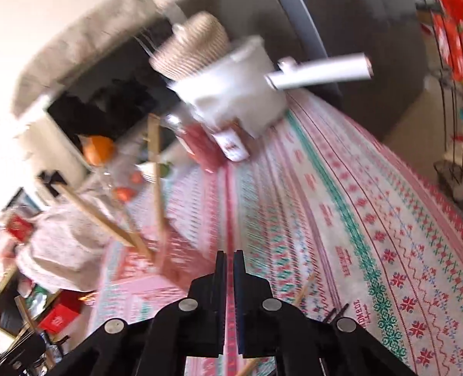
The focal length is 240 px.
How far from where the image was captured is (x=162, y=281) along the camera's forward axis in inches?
8.41

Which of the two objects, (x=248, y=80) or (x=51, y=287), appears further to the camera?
(x=51, y=287)

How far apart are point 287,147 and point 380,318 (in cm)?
33.1

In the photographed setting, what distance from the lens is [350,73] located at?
13.41 inches

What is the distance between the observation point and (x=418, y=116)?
2.276 ft

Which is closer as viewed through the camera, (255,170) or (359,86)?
(255,170)

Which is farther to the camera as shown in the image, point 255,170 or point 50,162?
point 50,162

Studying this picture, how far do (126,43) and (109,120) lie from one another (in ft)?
0.747

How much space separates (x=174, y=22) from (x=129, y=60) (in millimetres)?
177

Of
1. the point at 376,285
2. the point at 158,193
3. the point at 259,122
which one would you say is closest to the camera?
the point at 376,285

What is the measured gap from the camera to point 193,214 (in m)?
0.419

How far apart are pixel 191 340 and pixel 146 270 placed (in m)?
0.218

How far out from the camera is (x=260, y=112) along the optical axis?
18.38 inches

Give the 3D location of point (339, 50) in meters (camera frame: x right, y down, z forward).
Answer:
(0.272, -0.350, 0.478)

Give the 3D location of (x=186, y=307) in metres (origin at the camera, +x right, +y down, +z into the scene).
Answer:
(-0.016, 0.041, 0.073)

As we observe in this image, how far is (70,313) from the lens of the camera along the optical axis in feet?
2.694

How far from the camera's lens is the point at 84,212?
255mm

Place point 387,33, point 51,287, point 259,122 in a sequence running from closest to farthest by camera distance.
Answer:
point 259,122 → point 387,33 → point 51,287

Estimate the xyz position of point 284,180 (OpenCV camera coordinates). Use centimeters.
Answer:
(8.3, -1.2, 36.5)

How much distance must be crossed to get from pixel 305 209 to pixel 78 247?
72.3 centimetres

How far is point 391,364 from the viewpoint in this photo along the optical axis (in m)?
0.042

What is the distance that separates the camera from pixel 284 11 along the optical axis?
45.1 cm

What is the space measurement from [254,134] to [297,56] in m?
0.275
